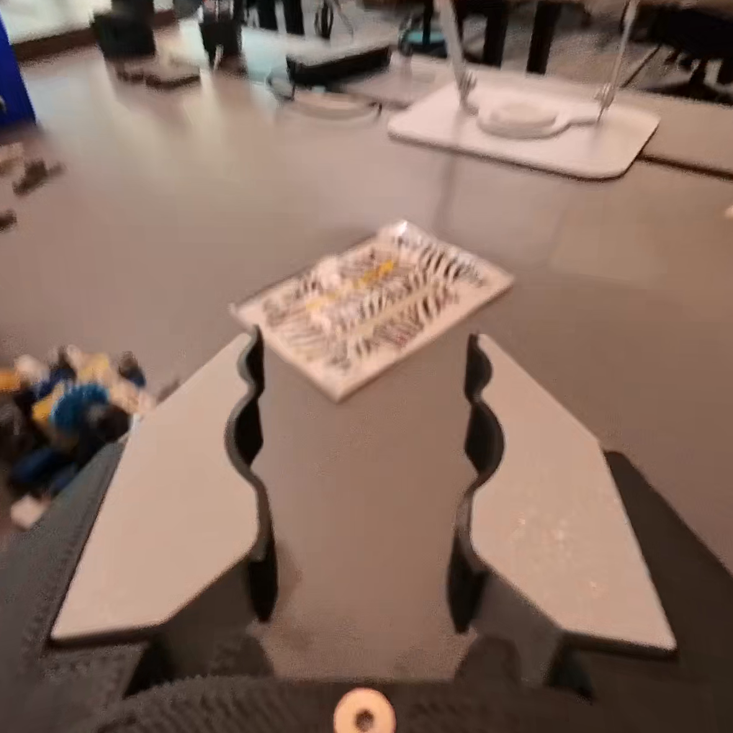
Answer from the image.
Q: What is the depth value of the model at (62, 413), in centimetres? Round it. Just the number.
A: 17
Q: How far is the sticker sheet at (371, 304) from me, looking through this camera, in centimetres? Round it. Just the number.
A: 30
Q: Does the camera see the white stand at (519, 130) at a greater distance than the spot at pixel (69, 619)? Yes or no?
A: yes
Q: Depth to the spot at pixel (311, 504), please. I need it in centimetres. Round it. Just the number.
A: 21
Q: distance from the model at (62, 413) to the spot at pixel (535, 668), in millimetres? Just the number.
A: 170
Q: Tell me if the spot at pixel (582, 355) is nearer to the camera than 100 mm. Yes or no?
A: no
